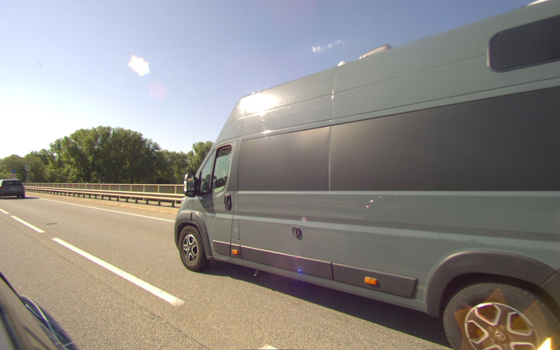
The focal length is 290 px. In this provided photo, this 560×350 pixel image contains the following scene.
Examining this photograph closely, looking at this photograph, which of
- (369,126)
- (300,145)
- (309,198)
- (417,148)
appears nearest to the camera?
(417,148)

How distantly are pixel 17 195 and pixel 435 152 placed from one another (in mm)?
31939

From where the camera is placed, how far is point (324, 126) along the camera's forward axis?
3.05 metres

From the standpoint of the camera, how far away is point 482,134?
84.3 inches

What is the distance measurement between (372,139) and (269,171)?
135cm

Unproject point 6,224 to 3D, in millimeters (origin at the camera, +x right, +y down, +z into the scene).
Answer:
(-9376, 1714, 10141)

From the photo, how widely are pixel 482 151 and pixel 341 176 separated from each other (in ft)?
3.79

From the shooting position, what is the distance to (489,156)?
82.9 inches

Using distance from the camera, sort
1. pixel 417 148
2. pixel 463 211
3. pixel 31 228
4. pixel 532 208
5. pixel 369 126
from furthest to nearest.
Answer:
pixel 31 228
pixel 369 126
pixel 417 148
pixel 463 211
pixel 532 208

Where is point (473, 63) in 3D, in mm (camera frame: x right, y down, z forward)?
(1494, -809, 2198)

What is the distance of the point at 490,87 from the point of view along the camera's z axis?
211 centimetres

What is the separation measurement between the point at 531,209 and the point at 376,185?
1051mm

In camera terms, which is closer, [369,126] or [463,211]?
[463,211]

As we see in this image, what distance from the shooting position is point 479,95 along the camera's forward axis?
2.16 metres

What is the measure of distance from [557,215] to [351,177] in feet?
4.66

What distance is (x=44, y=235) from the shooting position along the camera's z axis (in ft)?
25.8

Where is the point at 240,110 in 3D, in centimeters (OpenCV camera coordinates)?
(-47, -83, 394)

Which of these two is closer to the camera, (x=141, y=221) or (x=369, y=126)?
(x=369, y=126)

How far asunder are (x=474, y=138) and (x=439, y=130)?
0.82ft

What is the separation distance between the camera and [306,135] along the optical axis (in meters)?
3.16

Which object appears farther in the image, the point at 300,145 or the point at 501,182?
the point at 300,145

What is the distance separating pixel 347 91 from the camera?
2.85 m

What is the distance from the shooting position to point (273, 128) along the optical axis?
11.6 ft
